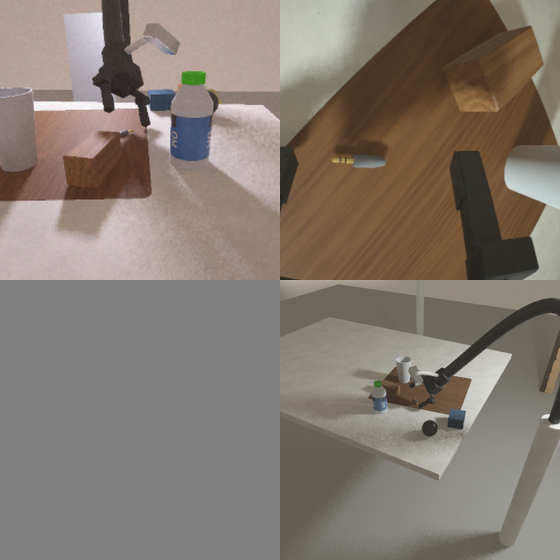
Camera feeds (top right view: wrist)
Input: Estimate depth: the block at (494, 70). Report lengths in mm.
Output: 167 mm
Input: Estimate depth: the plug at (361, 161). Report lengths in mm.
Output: 151 mm
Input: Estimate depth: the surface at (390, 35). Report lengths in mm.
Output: 163 mm
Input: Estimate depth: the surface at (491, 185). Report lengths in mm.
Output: 243 mm
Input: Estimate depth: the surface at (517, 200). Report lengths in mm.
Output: 277 mm
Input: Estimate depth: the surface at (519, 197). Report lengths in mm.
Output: 278 mm
